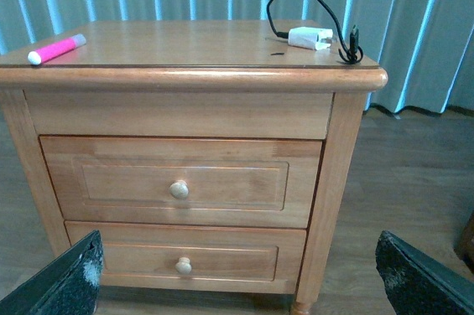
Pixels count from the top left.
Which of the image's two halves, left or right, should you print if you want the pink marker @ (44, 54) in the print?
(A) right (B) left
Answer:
B
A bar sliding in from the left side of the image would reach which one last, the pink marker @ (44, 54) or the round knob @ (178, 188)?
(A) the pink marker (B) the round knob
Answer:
B
